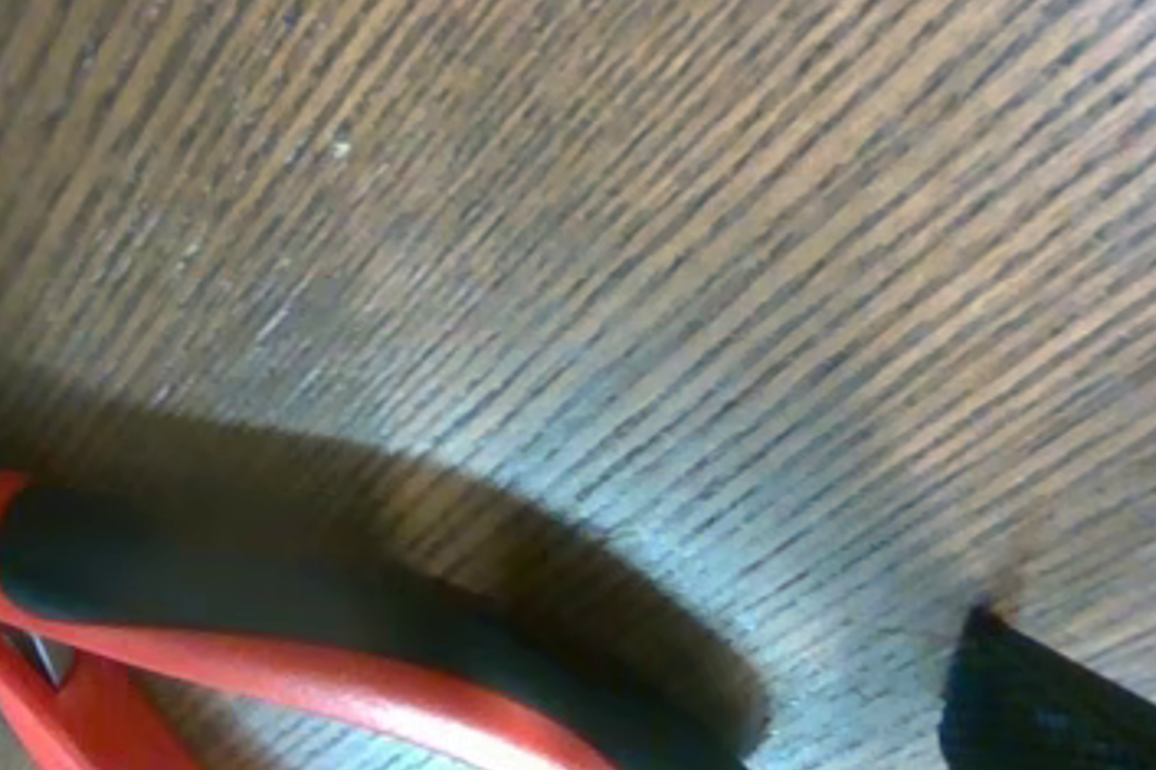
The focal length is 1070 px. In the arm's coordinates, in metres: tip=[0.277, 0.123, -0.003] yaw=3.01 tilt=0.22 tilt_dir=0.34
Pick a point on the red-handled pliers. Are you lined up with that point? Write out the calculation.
Red-handled pliers: at (279, 663)
Spot straight below the gripper: (430, 678)
Error right in the image: about -0.013 m
Error up in the image: about 0.003 m
Image right, in the arm's axes = (cos(yaw), sin(yaw)) = (cos(3.01), sin(3.01)) = (-0.991, 0.131)
Image up, in the arm's axes = (-sin(yaw), cos(yaw)) = (-0.131, -0.991)
Move = error right * image right + error up * image up = -0.013 * (-0.991, 0.131) + 0.003 * (-0.131, -0.991) = (0.012, -0.005) m
Target = tip + move = (0.277, 0.123) + (0.012, -0.005) = (0.289, 0.118) m
Length of the move = sqrt(0.012^2 + (-0.005)^2) = 0.013 m
Lined up (within 0.02 m)? 0.013 < 0.02, so yes
